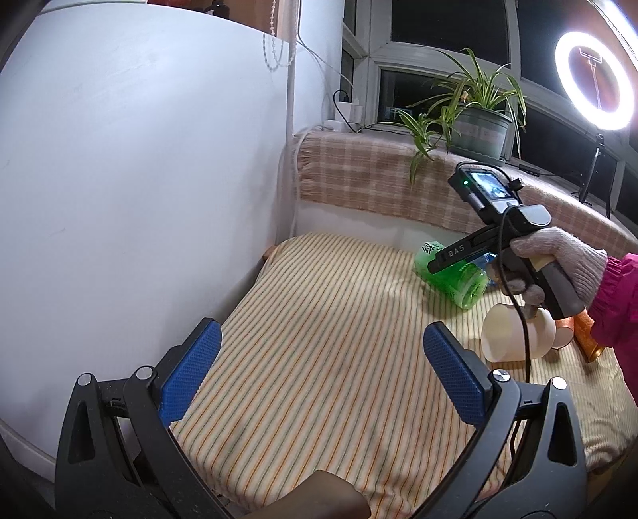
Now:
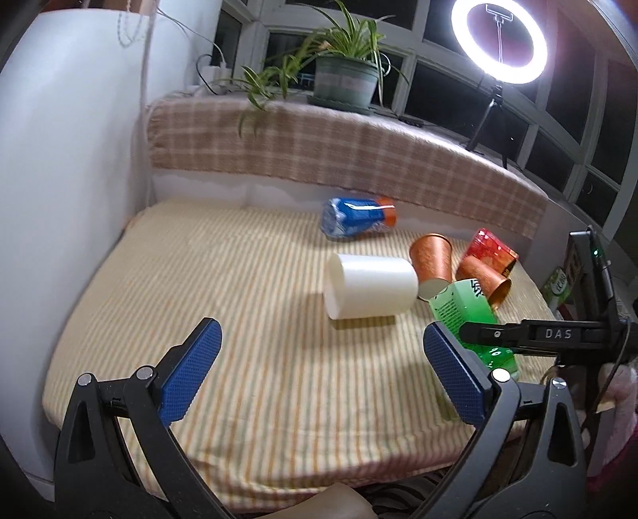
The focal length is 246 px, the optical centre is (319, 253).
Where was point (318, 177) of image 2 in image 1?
[466, 227]
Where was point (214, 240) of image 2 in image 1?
[376, 281]
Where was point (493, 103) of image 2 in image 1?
[597, 152]
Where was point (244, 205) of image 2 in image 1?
[394, 247]
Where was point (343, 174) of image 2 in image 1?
hidden
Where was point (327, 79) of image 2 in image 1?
[467, 129]
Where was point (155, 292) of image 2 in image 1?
[325, 329]
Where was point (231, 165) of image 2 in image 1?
[386, 207]
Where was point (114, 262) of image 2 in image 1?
[267, 290]
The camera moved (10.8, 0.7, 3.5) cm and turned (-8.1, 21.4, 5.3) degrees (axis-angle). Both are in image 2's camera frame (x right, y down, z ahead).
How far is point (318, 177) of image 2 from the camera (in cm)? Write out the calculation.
Match in image 1: (466, 227)
Lens distortion: too large to triangulate
Depth by eye ≈ 42.3 cm
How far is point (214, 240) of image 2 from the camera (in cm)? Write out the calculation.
Match in image 1: (376, 281)
Lens distortion: too large to triangulate
Depth by eye ≈ 35.1 cm
